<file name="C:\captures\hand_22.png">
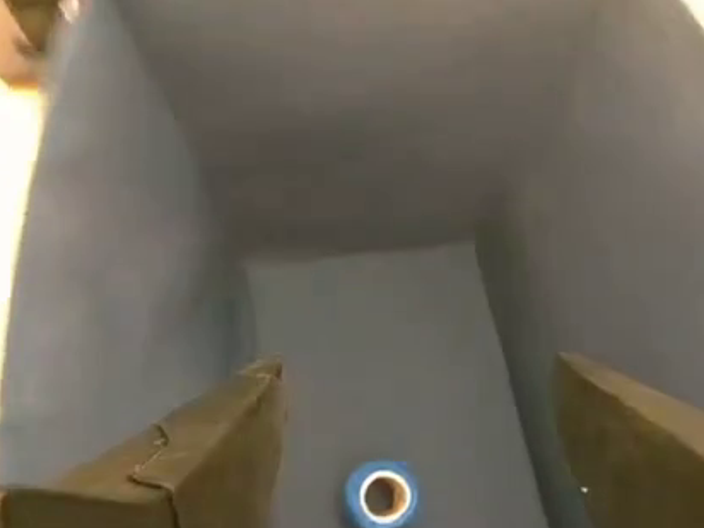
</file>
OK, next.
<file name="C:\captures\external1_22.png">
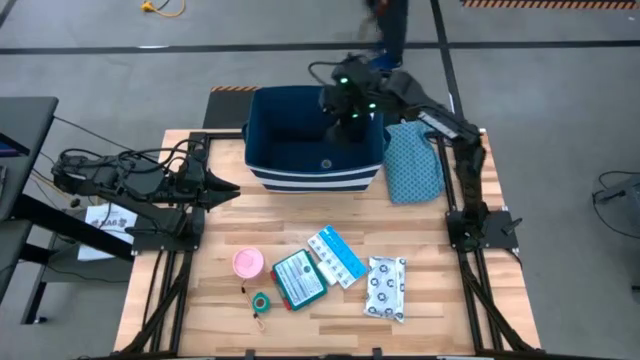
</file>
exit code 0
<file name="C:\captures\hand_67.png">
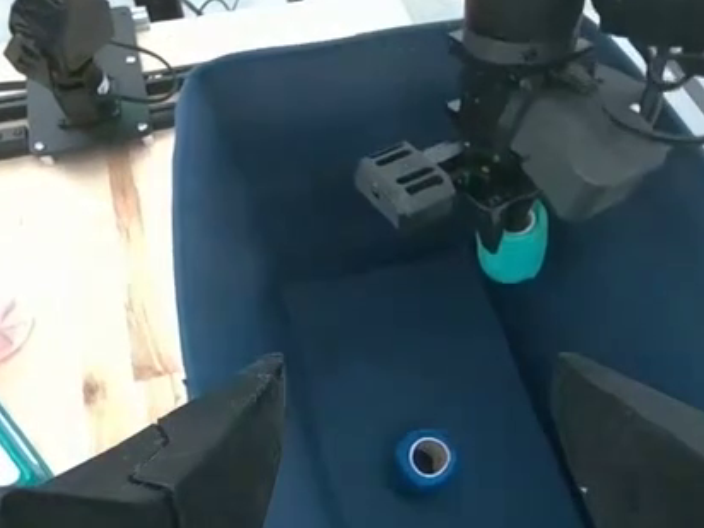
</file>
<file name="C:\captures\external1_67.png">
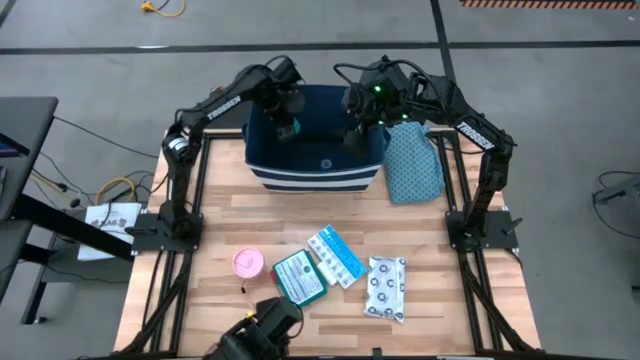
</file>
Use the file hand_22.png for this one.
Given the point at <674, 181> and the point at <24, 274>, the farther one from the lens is the point at <674, 181>.
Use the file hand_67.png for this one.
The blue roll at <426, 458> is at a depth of 42.9cm.
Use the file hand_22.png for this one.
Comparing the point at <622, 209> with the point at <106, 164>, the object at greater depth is the point at <622, 209>.
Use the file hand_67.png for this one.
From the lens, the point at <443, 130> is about 42.0cm away.
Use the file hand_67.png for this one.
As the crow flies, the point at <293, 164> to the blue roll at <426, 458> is 24.6cm.
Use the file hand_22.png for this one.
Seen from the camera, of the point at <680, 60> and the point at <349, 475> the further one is the point at <349, 475>.
